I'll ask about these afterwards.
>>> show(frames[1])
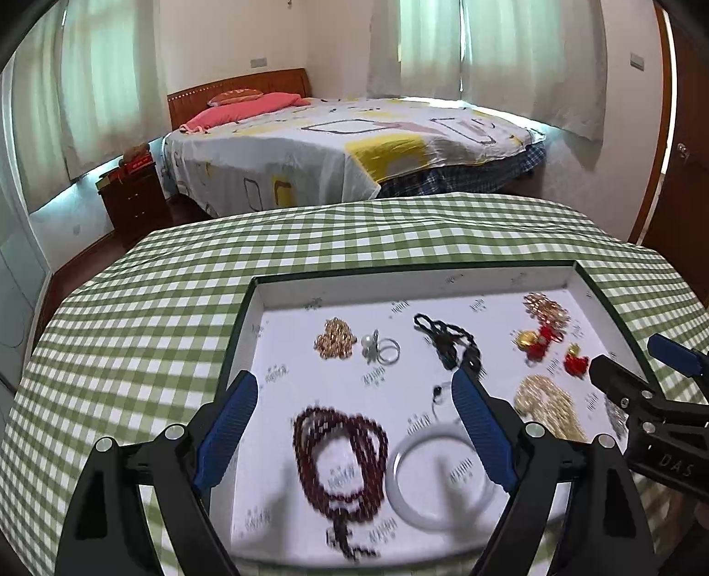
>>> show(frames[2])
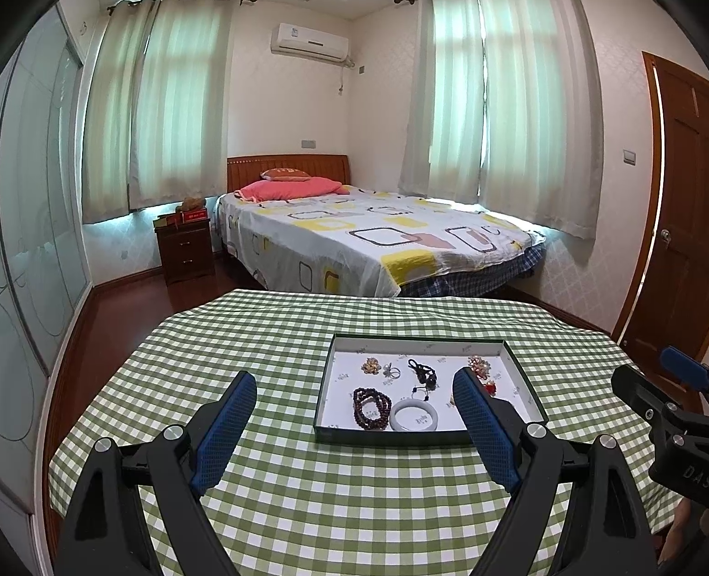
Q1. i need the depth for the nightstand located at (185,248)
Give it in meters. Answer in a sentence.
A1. Relative to the camera, the nightstand located at (185,248) sits at a depth of 1.915 metres.

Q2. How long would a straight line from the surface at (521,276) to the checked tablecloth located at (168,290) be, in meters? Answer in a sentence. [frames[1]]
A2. The distance of the surface at (521,276) from the checked tablecloth located at (168,290) is about 0.391 metres.

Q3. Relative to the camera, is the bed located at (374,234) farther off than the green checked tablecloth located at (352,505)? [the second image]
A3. Yes.

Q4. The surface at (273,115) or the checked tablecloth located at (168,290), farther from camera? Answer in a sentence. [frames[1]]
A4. Looking at the surface at (273,115) and the checked tablecloth located at (168,290), the one further back is the surface at (273,115).

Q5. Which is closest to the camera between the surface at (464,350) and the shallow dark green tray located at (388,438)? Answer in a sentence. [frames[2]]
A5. Comparing the surface at (464,350) with the shallow dark green tray located at (388,438), the nearer to the camera is the shallow dark green tray located at (388,438).

